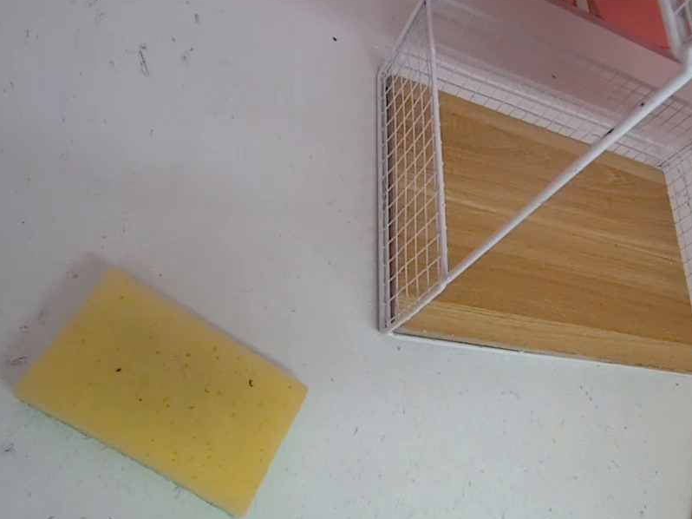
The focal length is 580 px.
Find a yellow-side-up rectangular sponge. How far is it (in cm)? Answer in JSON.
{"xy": [140, 376], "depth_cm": 27.9}
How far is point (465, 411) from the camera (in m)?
0.38
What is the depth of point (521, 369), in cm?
41.6
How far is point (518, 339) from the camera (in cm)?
40.7
